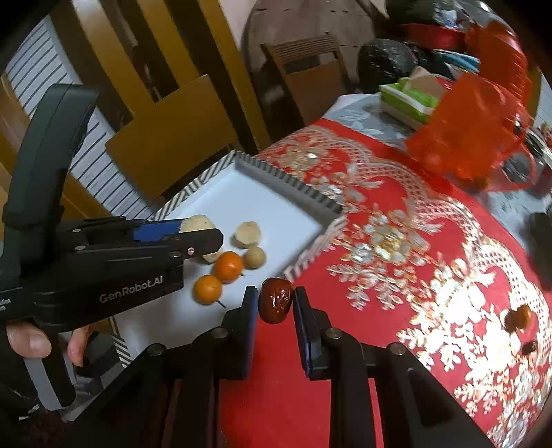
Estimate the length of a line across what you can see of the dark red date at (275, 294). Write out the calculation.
Physical size: about 2.8 cm
Edge pixels: (272, 324), (278, 277)
Size in the image = sqrt((278 - 272)^2 + (324 - 277)^2) = 47 px
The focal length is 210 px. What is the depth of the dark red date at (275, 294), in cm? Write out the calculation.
Depth = focal length * physical size / size in the image = 210 * 2.8 / 47 = 12.5 cm
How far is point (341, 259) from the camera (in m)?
0.23
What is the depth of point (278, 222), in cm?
27.5
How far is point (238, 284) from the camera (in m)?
0.24
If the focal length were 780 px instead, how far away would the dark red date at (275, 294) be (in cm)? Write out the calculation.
Depth = focal length * physical size / size in the image = 780 * 2.8 / 47 = 46.5 cm
